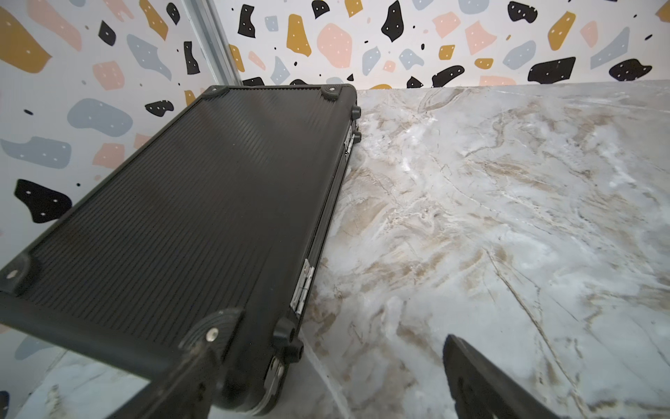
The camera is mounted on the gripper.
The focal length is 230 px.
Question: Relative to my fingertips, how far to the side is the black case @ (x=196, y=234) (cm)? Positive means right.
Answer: -9.4

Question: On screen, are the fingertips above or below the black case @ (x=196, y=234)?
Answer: below

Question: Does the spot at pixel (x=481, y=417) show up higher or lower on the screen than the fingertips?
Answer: lower

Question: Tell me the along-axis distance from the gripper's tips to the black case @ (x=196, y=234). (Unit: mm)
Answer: 80

